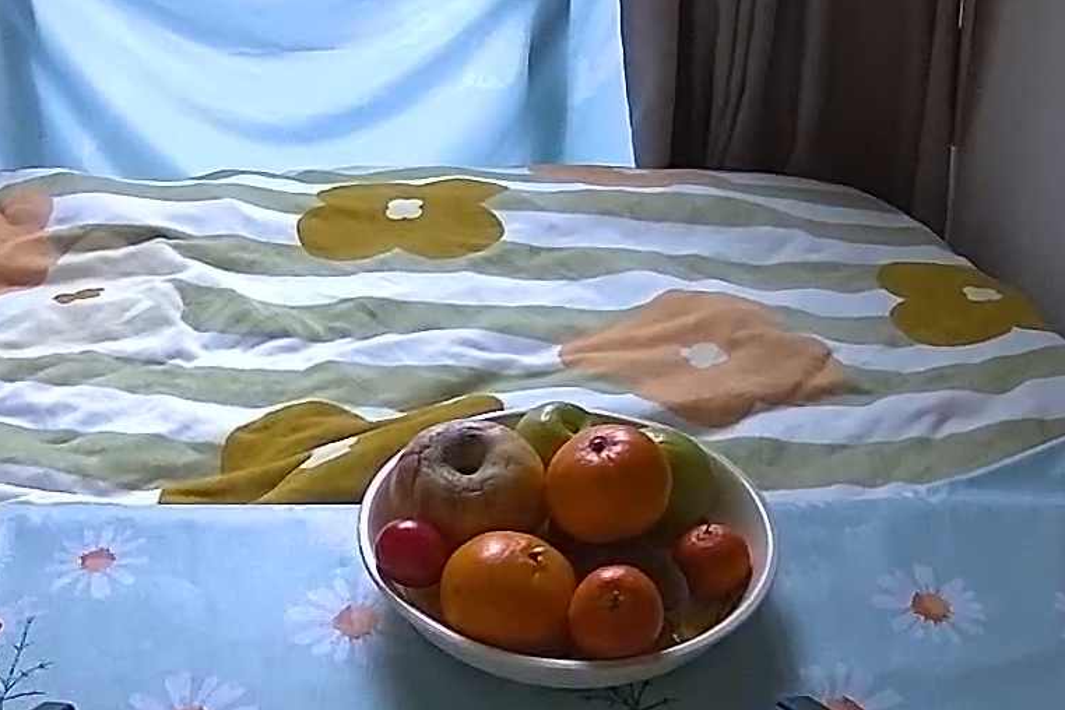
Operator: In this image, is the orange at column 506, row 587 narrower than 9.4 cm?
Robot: yes
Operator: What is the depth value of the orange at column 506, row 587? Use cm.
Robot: 42.4 cm
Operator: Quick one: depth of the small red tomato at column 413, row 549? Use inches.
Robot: 17.8 in
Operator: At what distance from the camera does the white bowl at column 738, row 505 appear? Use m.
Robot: 0.505 m
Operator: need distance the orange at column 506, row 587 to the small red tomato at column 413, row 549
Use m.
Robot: 0.049 m
